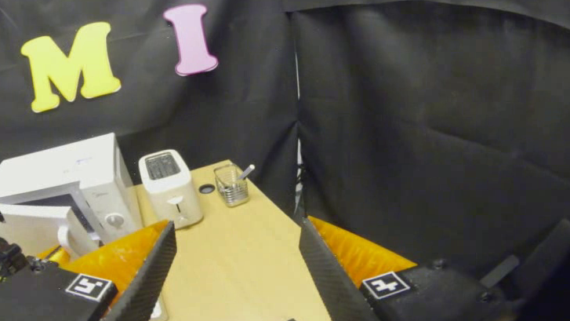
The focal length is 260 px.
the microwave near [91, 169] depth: 43.8 cm
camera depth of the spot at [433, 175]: 68.5 cm
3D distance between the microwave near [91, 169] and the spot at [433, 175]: 93.6 cm
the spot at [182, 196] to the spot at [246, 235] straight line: 19.9 cm
